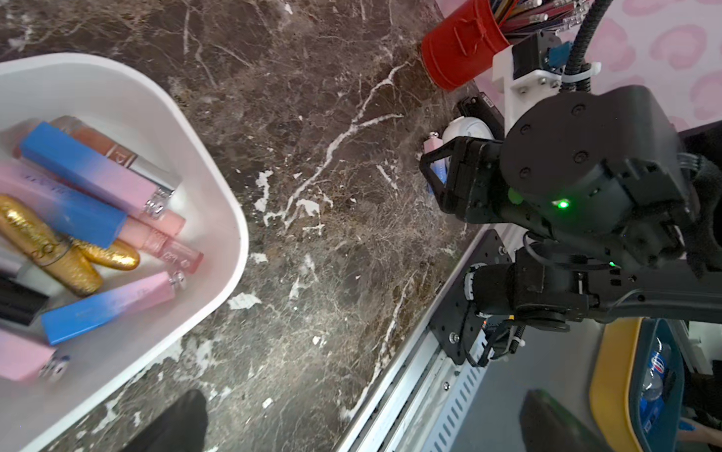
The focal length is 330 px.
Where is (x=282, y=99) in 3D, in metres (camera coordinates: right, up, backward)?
(-0.082, 0.123, -0.343)

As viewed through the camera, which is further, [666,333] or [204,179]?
[666,333]

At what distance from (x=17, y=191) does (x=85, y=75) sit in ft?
0.24

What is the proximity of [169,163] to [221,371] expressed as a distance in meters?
0.16

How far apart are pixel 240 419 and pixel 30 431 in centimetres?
13.4

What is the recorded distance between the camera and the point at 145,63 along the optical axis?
27.3 centimetres

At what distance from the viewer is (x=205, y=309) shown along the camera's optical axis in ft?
0.70

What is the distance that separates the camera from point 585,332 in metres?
0.65

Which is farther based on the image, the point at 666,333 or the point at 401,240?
the point at 666,333

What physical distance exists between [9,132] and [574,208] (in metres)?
0.34

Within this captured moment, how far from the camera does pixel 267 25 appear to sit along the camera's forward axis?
1.135 ft

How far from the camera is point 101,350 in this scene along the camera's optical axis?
0.716ft

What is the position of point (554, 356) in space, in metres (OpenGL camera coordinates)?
(0.330, -0.208, -0.570)

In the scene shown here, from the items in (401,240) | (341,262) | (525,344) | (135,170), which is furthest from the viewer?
(525,344)

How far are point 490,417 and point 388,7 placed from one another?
552 mm

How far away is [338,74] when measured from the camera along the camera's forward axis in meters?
0.39

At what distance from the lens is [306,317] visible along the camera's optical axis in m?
0.32

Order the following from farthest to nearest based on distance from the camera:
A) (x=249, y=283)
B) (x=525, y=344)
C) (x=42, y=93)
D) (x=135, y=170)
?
(x=525, y=344) > (x=249, y=283) > (x=135, y=170) > (x=42, y=93)

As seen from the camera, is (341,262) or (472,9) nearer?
(341,262)

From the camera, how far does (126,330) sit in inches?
8.95

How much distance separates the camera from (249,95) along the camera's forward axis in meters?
0.32

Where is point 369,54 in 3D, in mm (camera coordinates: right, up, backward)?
(10, 210, -428)

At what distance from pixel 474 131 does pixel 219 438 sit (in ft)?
1.52
